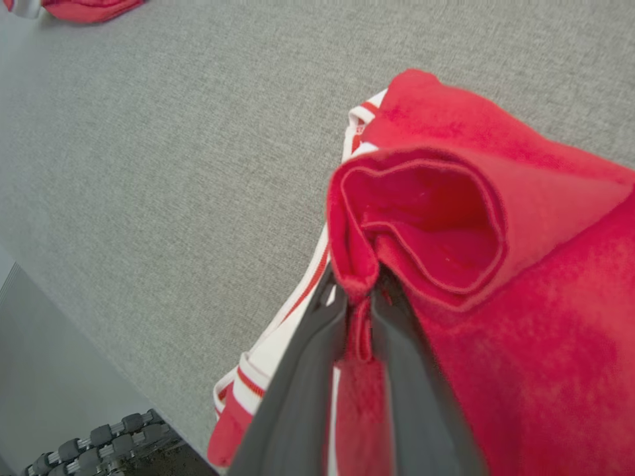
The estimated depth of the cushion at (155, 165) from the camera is 20.0 centimetres.
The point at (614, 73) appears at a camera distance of 11.6 centimetres.
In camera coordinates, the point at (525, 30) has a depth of 13.4 centimetres.
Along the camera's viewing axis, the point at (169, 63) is 21.6 centimetres out.
